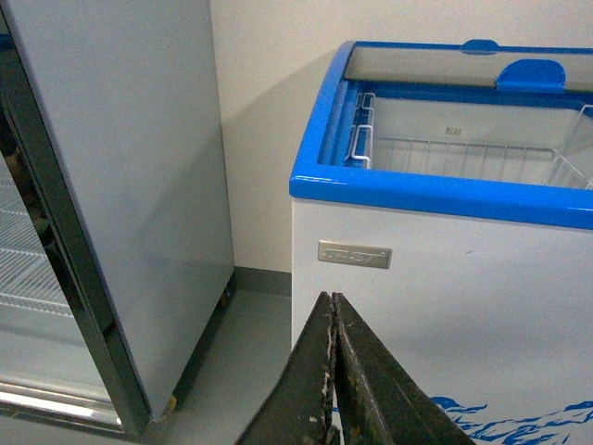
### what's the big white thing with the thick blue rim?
chest freezer

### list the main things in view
chest freezer, tall grey fridge, wall, floor, dark gripper tip

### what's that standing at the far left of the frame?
tall grey upright fridge with wire shelves

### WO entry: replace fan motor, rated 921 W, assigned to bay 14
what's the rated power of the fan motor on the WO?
The fan motor is rated at 921 W.

### Report the depth value at the tall grey upright fridge at (x=120, y=185). Answer in a sentence.
The tall grey upright fridge at (x=120, y=185) is at a depth of 580 millimetres.

